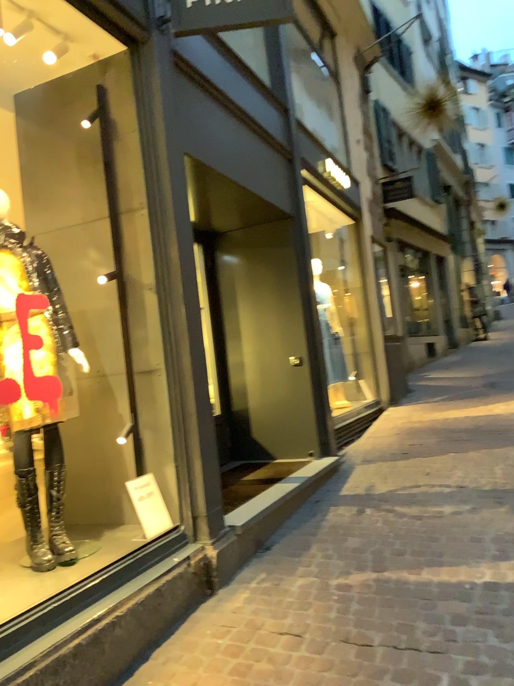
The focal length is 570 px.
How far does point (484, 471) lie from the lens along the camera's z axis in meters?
4.25

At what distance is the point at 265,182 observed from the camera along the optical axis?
4617mm

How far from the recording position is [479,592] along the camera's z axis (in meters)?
2.55

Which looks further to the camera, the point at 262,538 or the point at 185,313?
the point at 262,538

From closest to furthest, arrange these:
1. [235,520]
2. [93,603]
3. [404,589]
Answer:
1. [93,603]
2. [404,589]
3. [235,520]

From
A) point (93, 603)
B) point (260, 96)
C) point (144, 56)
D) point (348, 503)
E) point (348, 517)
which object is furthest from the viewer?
point (260, 96)

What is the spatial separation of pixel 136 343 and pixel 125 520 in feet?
3.26

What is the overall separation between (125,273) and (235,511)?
63.8 inches

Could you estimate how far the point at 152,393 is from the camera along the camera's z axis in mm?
3143

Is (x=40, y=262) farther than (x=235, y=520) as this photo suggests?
No

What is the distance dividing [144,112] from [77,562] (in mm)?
2371

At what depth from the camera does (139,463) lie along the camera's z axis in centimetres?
317

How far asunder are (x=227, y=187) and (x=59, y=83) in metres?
1.31

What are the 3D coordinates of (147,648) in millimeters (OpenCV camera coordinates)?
(-476, 1369, 2490)

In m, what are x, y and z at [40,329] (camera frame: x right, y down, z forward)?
(-0.96, -0.03, 2.53)

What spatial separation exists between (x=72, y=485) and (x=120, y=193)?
168 cm

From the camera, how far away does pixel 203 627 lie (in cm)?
256

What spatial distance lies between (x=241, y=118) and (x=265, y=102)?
65cm

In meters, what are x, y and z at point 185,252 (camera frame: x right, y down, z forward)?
(-0.40, -0.47, 3.17)

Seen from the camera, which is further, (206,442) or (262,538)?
(262,538)

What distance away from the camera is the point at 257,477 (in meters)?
4.34

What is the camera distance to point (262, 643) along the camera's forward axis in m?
2.37

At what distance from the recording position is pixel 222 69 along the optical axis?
427cm
